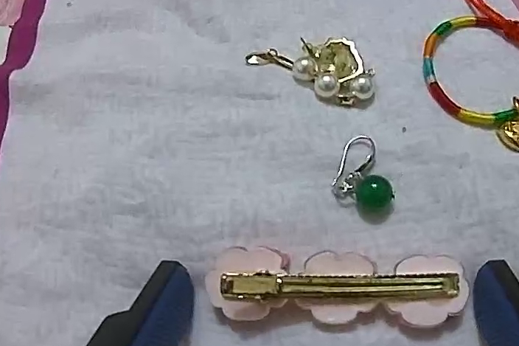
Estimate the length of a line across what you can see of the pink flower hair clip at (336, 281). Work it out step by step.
Actual span ~ 1.8 cm
Endpoints: (335, 325), (338, 253)
Apparent span = sqrt((338 - 335)**2 + (325 - 253)**2) = 72 px
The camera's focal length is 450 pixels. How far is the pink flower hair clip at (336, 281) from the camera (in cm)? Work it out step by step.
Depth = focal length * actual span / apparent span = 450 * 1.8 / 72 = 11.2 cm
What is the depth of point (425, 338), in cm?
10.3
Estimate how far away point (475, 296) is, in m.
0.106
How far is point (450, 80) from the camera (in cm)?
14.0
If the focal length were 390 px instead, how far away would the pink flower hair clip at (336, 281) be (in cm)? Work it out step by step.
Depth = focal length * actual span / apparent span = 390 * 1.8 / 72 = 9.8 cm
